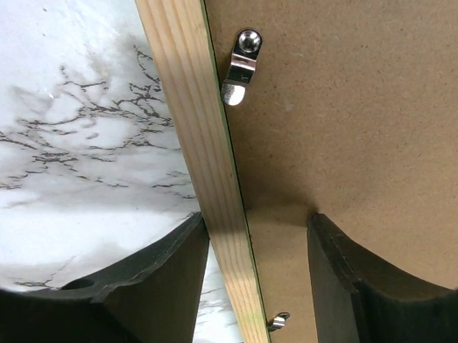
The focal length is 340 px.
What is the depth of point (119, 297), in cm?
6.3
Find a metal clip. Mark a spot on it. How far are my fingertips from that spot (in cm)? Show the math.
Where the fingertips would meet: at (260, 221), depth ≈ 14.9 cm
Metal clip: at (249, 42), depth ≈ 10.5 cm
Forward = object depth − fingertip depth = 10.5 − 14.9 = -4.4 cm
Right of the fingertips ≈ -0.2 cm
Down from the fingertips ≈ -6.1 cm
Distance = √(forward² + right² + down²) = √((-4.4)² + (-0.2)² + (-6.1)²) = 7.5 cm
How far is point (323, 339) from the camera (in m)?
0.106
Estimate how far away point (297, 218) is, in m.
0.157
